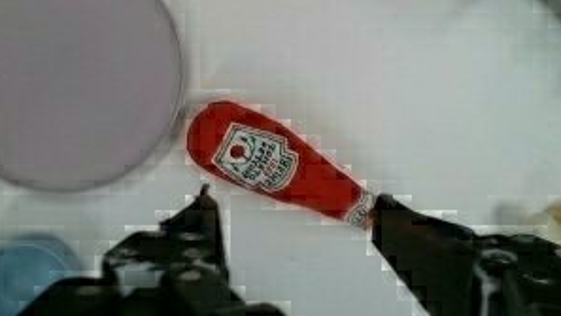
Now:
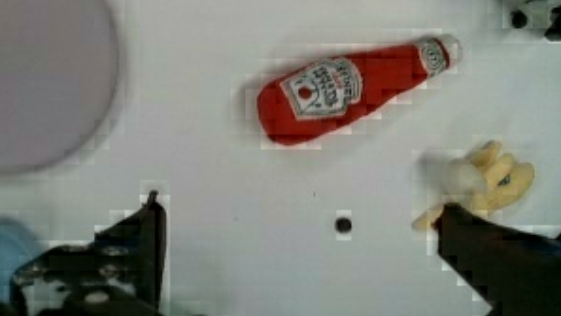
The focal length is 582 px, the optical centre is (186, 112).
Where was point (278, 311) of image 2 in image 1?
hidden
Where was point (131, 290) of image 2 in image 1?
on the gripper
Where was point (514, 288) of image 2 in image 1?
on the gripper
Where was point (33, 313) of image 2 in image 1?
on the gripper
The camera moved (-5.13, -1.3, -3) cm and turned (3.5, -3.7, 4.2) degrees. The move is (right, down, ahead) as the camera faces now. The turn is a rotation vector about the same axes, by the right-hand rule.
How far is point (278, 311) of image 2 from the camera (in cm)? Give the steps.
Same point in image 1: hidden, so can't triangulate
Estimated depth ≈ 60.6 cm
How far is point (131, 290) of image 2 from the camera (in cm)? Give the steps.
Same point in image 1: it moves with the camera, so can't triangulate
Estimated depth ≈ 10.9 cm
